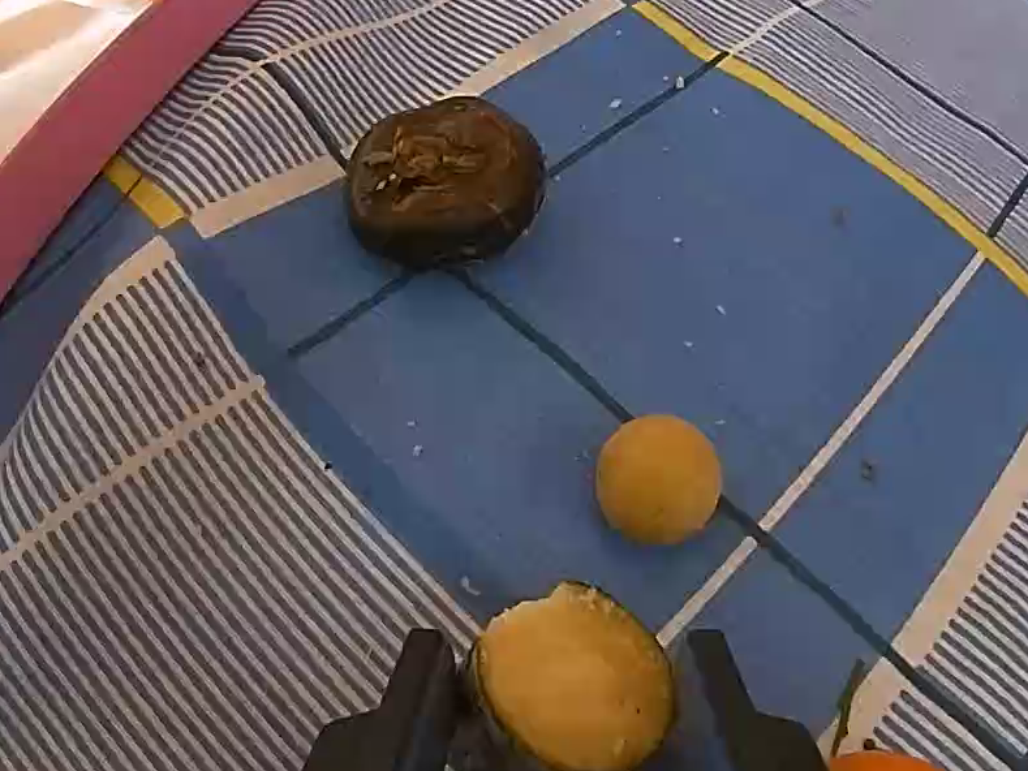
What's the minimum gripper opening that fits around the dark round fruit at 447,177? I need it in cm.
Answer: About 4.5 centimetres, judging by the image.
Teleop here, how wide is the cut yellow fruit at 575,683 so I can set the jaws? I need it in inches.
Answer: The cut yellow fruit at 575,683: about 1.1 inches.
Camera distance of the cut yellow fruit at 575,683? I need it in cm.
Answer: Depth: 11.6 centimetres.
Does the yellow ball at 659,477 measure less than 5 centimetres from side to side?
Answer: Yes.
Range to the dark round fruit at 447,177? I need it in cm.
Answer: I'd estimate 16.5 centimetres.
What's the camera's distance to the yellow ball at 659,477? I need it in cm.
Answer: That's 14.4 centimetres.
